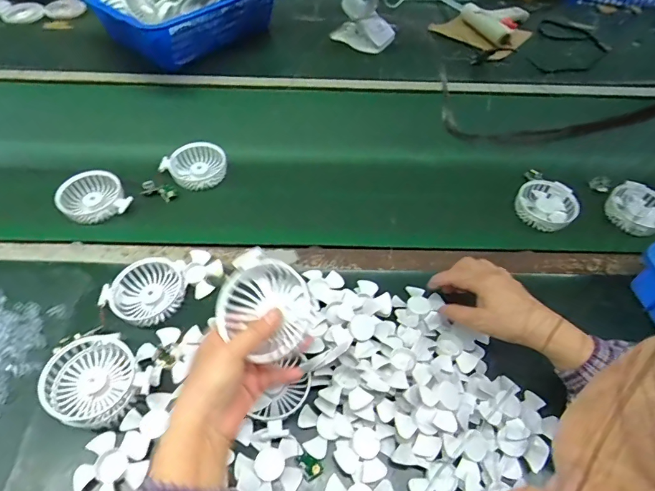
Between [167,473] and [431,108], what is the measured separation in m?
0.888

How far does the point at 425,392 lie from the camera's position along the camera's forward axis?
0.454 meters

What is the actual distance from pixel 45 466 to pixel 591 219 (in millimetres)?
834

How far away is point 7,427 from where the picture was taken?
45.8cm

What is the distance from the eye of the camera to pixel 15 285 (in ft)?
1.810

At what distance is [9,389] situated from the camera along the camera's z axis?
0.476m

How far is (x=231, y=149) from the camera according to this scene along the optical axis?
102.7 centimetres

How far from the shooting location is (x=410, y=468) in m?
0.439

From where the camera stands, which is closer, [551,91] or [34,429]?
[34,429]

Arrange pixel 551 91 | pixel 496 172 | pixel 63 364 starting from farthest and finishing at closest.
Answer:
pixel 551 91
pixel 496 172
pixel 63 364

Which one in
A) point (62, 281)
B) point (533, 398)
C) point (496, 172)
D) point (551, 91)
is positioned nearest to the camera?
point (533, 398)

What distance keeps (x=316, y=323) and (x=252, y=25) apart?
842mm

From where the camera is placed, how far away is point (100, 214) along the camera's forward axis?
2.087ft

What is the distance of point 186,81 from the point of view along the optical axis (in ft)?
2.957

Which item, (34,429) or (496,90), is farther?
(496,90)

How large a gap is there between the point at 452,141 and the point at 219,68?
688 millimetres

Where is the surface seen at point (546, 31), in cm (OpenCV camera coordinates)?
(56.0, -54.8, 105.0)

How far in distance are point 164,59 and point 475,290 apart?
77.0 cm

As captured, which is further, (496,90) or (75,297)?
(496,90)

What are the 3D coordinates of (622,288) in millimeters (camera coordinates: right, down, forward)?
(418, 61, 581)

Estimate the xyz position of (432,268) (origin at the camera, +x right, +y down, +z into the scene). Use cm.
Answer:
(15.3, 3.4, 60.0)

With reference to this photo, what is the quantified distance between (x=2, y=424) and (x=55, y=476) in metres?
0.093

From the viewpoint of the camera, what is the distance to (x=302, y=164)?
0.856 m
